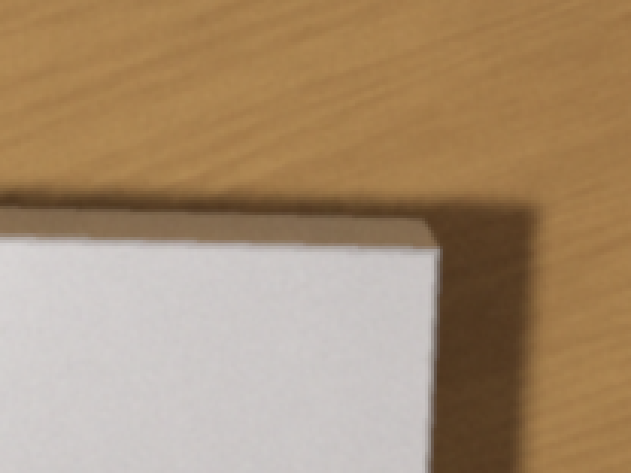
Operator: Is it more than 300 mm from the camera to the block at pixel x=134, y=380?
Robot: No.
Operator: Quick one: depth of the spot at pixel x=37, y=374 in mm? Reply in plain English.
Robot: Maybe 232 mm.
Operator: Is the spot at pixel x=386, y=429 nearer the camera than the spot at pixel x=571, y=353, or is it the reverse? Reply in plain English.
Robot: Closer: the spot at pixel x=386, y=429
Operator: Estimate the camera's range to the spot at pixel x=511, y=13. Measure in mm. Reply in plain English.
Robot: About 262 mm from the camera.
